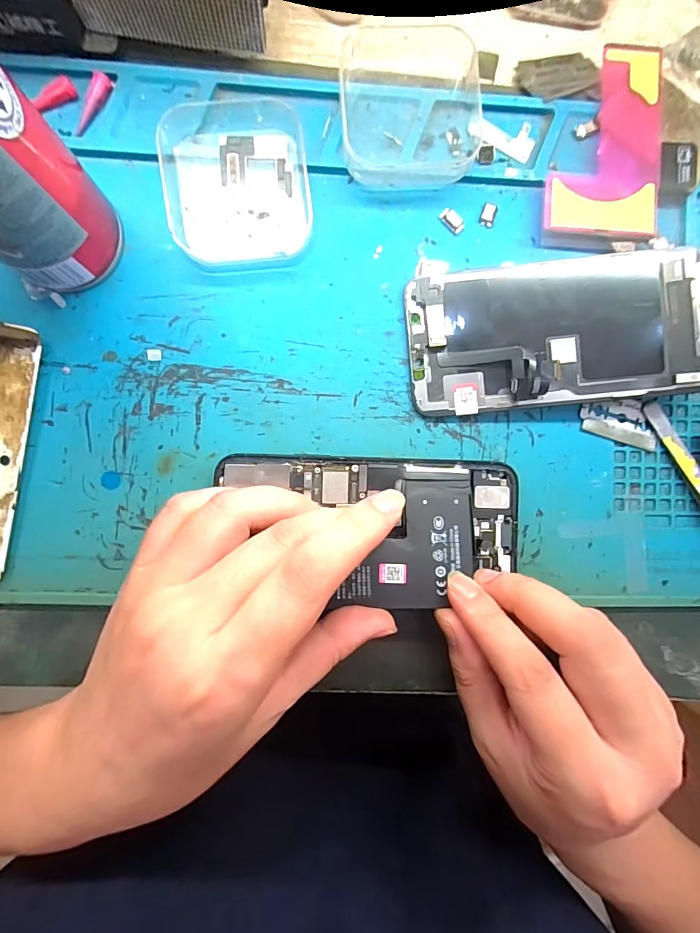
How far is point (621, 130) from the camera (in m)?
0.196
